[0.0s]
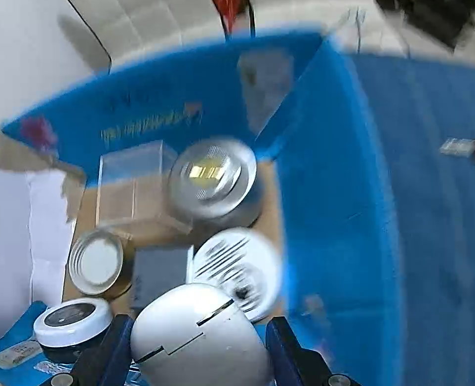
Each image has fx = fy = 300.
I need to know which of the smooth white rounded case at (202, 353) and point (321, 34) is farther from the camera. Between the smooth white rounded case at (202, 353) and point (321, 34), the one lying at greater depth is point (321, 34).
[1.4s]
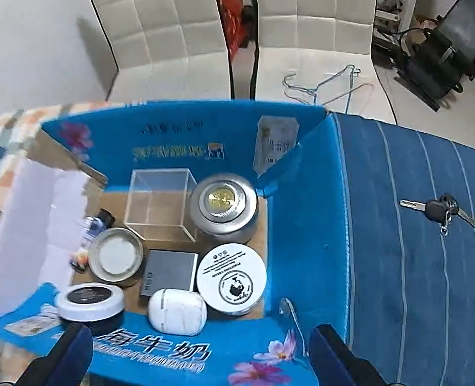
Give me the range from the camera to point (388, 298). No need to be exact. The estimated depth of point (388, 298) from the camera is 30 centimeters.
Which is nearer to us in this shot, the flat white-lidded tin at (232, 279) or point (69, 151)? The flat white-lidded tin at (232, 279) and point (69, 151) differ in depth, and the closer of them is the flat white-lidded tin at (232, 279).
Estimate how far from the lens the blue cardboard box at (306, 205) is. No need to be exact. The range from the camera to the blue cardboard box at (306, 205) is 28 centimeters.
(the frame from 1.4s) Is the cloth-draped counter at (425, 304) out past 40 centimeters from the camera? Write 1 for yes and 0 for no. 0
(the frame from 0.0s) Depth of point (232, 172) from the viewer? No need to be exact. The estimated depth of point (232, 172) from the camera is 23 centimeters.
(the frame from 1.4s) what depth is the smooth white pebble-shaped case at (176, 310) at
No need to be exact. The smooth white pebble-shaped case at (176, 310) is at a depth of 26 centimeters.
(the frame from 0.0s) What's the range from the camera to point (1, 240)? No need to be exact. From where the picture was taken, point (1, 240) is about 24 centimeters away.
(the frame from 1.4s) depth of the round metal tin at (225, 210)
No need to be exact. Looking through the camera, the round metal tin at (225, 210) is about 29 centimeters away.
